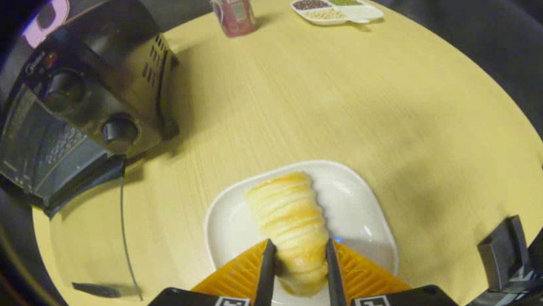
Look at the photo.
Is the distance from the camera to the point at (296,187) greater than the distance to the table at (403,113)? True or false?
false
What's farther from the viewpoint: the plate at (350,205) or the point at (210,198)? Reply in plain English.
Between the plate at (350,205) and the point at (210,198), the greater distance from the camera belongs to the point at (210,198).
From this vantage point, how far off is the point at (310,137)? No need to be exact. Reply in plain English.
The point at (310,137) has a depth from the camera of 0.20 m.
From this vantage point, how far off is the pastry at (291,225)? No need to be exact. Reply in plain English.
The depth of the pastry at (291,225) is 0.14 m.
